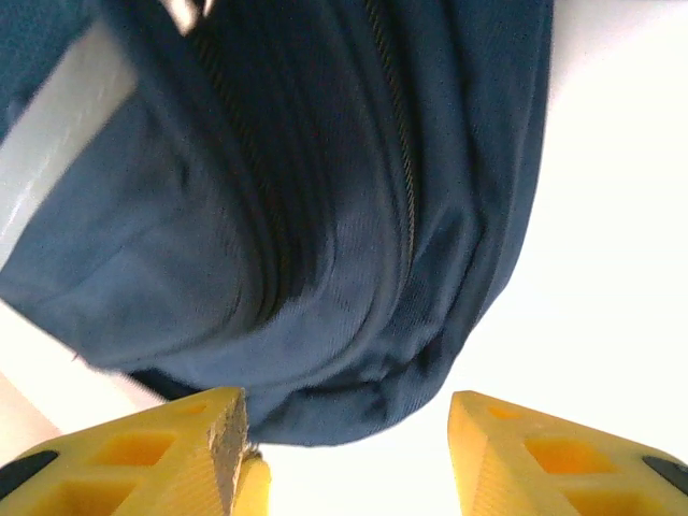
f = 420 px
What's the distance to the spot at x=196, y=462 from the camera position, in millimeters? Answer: About 66 millimeters.
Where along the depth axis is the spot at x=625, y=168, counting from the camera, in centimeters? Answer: About 14.3 centimeters.
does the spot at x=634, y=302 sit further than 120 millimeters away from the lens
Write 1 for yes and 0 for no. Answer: 1
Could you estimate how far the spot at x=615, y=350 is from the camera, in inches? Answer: About 6.9 inches.
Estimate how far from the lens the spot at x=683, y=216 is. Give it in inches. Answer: About 5.6 inches.
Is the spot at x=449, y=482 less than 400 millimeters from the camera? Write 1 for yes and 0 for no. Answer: 1
